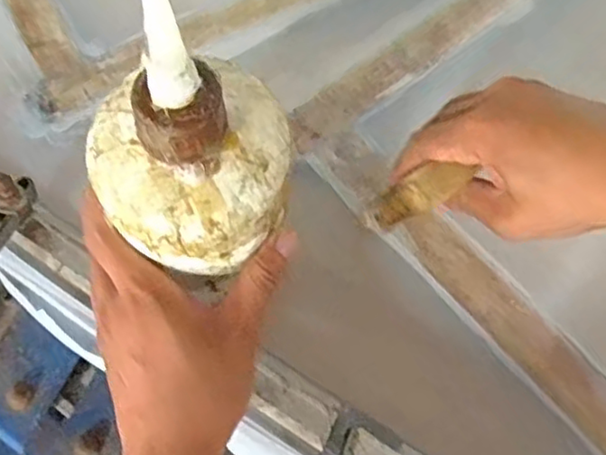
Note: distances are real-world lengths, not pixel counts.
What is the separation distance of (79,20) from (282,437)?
351mm

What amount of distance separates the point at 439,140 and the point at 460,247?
116 millimetres

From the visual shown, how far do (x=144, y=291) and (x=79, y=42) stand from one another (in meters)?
0.269

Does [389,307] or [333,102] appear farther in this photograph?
[333,102]

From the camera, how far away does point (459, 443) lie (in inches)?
16.96

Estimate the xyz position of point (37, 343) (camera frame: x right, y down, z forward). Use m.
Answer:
(-0.175, 0.076, 0.424)

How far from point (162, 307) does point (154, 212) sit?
0.180 ft

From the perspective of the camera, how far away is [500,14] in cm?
53.1

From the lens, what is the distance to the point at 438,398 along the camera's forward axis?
438 mm

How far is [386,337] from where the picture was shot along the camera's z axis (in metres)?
0.447

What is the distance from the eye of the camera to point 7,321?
0.422m

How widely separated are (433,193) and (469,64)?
18.9 cm

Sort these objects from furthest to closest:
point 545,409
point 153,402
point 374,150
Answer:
point 374,150 → point 545,409 → point 153,402

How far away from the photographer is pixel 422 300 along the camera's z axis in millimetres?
444

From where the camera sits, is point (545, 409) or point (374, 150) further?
point (374, 150)

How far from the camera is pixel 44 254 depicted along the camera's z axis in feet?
1.401

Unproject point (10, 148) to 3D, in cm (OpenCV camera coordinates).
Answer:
(-21.4, -5.7, 46.6)

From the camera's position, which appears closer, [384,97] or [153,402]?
[153,402]

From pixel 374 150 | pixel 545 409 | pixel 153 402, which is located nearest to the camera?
pixel 153 402

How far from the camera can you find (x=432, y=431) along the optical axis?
17.11 inches

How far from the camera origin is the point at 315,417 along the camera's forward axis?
0.399 metres

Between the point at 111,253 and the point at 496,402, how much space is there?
257 millimetres

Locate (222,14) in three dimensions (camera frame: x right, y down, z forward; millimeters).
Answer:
(-64, -169, 522)
